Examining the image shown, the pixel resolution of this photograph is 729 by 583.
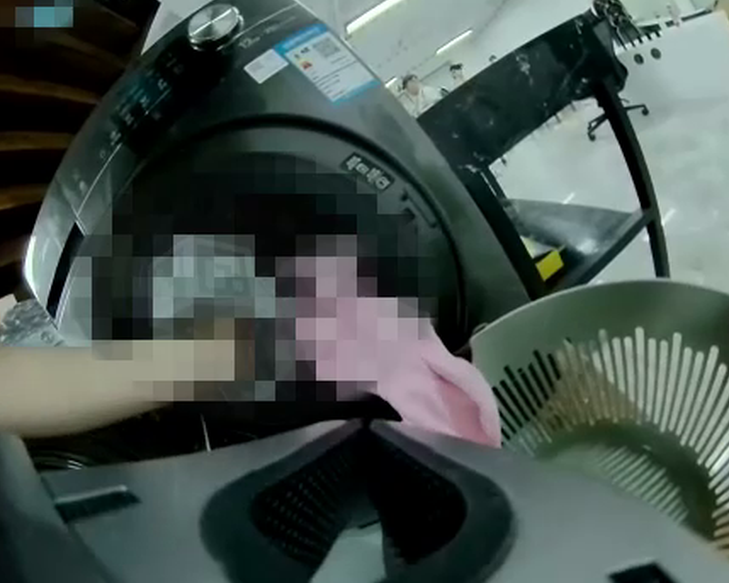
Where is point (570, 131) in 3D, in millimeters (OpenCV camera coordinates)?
(2268, -1790, 2107)

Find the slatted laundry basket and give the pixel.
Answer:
(641, 298)

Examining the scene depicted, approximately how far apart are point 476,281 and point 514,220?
81.8 centimetres

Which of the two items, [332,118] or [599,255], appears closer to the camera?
[332,118]

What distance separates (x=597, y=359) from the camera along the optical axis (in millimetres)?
236

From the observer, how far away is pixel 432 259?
30.5 centimetres

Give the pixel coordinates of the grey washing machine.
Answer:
(248, 62)

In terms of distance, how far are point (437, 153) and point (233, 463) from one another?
32.5cm

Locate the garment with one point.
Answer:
[427, 378]

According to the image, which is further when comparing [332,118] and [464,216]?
[464,216]

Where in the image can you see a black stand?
(571, 80)

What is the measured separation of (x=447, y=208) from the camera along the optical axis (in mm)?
291

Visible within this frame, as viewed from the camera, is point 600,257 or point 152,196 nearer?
point 152,196

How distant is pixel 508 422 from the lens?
0.309m

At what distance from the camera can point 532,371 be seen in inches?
11.06

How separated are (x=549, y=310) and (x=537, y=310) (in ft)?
0.043

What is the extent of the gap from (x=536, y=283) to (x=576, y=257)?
7.50 inches

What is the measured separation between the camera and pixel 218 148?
238 mm

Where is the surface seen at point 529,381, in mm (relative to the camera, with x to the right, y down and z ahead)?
(213, 117, 287)

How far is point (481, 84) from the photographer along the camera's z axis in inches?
13.98

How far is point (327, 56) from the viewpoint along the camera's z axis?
0.226 meters
